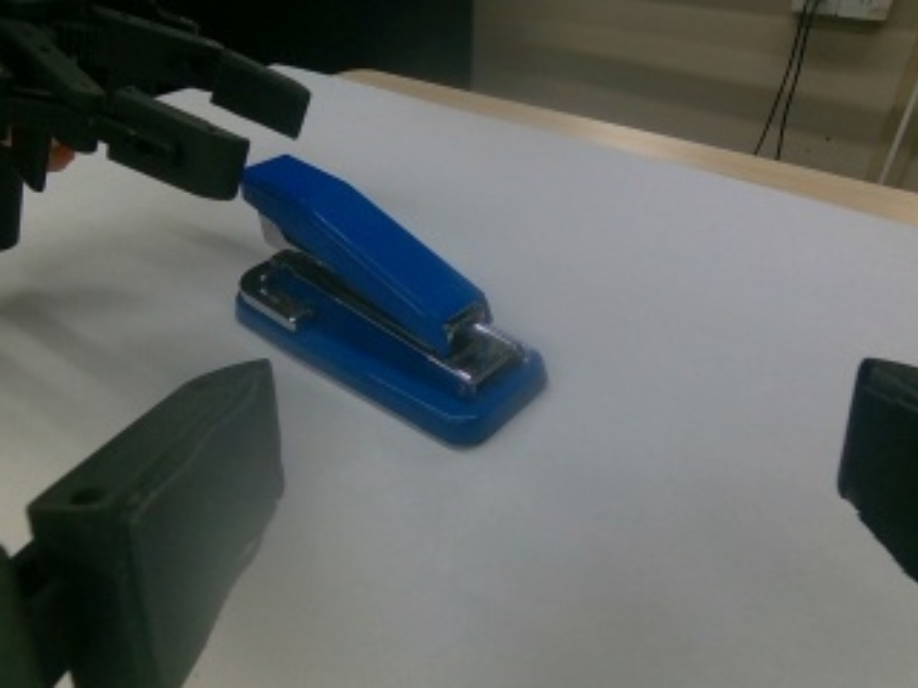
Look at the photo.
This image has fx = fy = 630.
**Quick check: width of the blue stapler located at 354,299? Roughly is fine.**
2 inches

**What is the depth value of the blue stapler located at 354,299? Roughly is fine.**
9 inches

